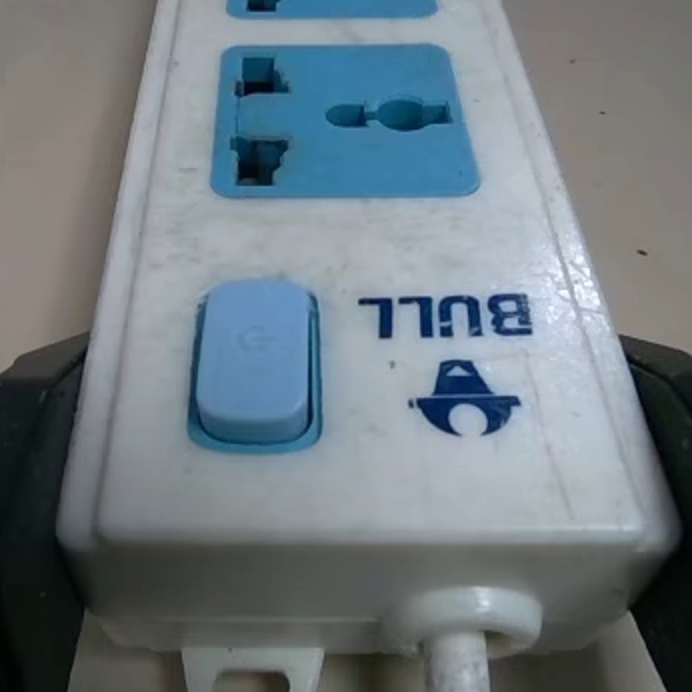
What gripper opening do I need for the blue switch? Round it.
1 cm

